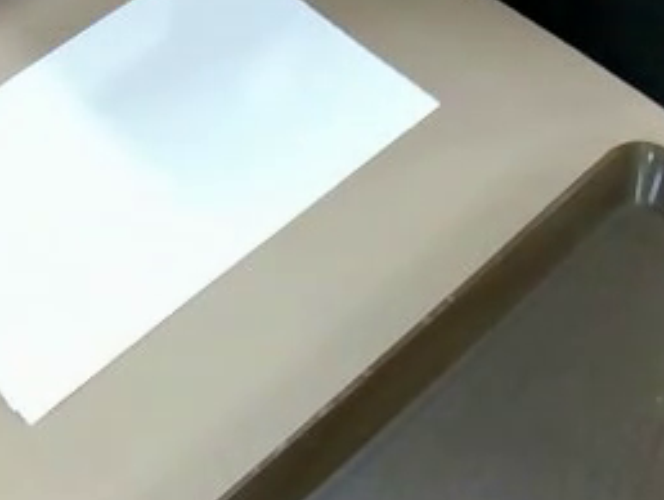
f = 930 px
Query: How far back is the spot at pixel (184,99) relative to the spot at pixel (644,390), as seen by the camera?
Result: Roughly 13 cm.
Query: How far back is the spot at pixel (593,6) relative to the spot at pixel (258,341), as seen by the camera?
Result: Roughly 27 cm.
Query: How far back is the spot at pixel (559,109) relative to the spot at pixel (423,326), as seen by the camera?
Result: Roughly 11 cm.
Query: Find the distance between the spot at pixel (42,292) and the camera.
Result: About 49 cm.
